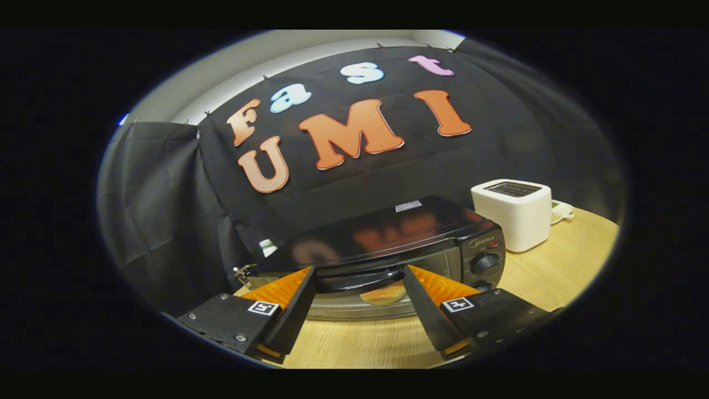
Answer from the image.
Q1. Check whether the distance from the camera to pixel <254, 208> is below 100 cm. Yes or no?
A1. yes

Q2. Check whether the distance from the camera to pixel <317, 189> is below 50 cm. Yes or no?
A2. no

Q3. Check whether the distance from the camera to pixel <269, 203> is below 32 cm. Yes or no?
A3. no

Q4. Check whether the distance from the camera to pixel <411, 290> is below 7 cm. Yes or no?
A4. no

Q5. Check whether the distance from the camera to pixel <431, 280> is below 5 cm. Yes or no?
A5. no

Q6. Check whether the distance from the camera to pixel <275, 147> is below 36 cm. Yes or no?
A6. no

